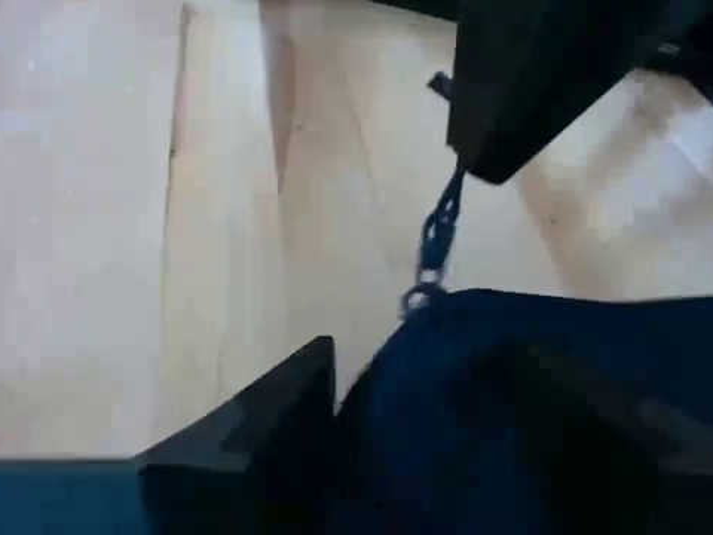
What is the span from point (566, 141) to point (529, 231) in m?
0.10

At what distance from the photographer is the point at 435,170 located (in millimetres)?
248

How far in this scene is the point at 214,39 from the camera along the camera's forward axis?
261 mm

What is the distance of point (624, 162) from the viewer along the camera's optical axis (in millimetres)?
311

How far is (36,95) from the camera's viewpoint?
0.20 meters

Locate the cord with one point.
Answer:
(435, 244)

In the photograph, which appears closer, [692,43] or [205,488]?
[205,488]

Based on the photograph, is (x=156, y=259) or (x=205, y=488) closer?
(x=205, y=488)

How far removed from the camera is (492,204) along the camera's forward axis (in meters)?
0.24

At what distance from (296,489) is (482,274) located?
0.519 feet

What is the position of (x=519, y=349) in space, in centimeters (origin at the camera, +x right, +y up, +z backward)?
(3.5, -1.7, -10.0)

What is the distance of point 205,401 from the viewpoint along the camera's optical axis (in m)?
0.15

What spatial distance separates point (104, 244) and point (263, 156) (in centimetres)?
7.8

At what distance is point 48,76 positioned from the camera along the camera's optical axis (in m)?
0.21

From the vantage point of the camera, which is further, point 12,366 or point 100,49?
point 100,49

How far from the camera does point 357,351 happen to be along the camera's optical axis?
0.17 metres

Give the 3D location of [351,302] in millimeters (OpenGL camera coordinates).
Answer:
(-2, -13, -184)

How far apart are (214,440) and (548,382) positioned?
0.182 feet
